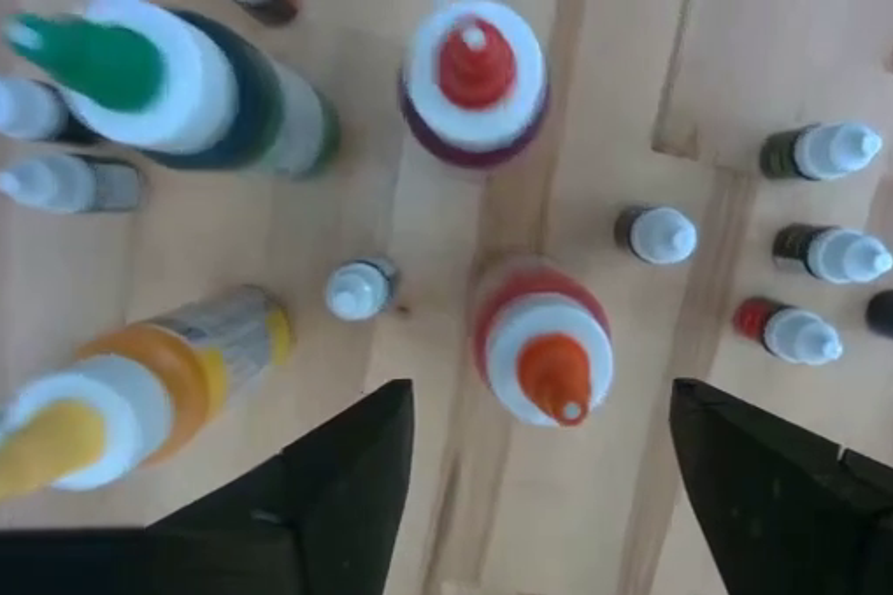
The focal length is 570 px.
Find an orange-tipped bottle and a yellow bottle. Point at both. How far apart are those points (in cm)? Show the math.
Orange-tipped bottle: at (541, 323), depth ≈ 11.7 cm
Yellow bottle: at (104, 418), depth ≈ 11.9 cm
Offset across the image ≈ 9.4 cm
Depth offset = 11.9 - 11.7 = 0.2 cm
Total distance = √(offset across the image² + depth offset²) = √(9.4² + 0.2²) = 9.4 cm
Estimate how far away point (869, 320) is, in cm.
21.9
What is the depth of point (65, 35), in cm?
8.9
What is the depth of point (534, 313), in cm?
11.8
